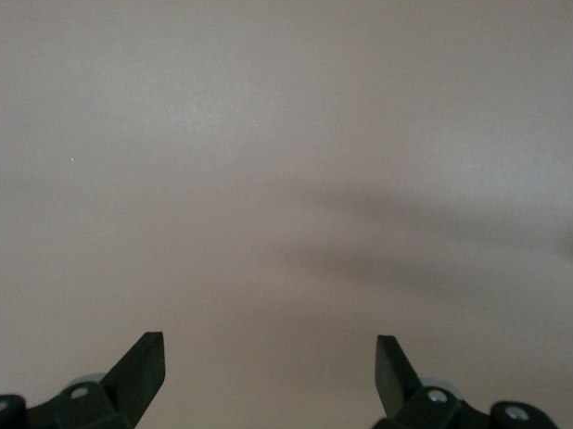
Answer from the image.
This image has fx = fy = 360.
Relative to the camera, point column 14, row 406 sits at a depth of 9.7 centimeters.
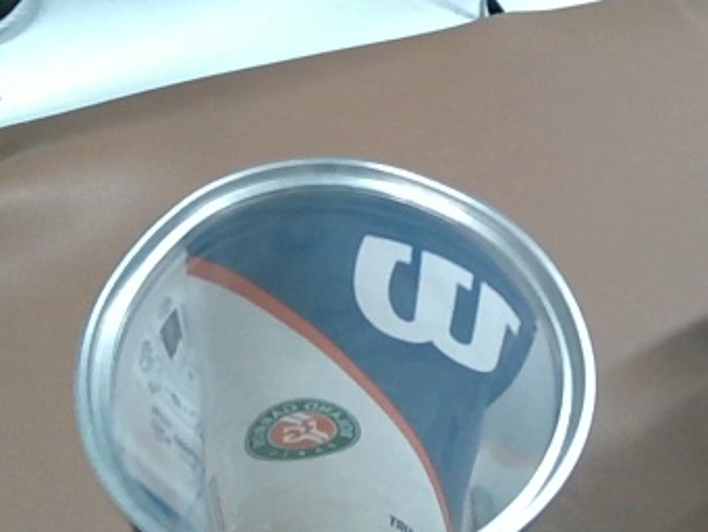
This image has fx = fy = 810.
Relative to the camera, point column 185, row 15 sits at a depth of 60.1 centimeters.
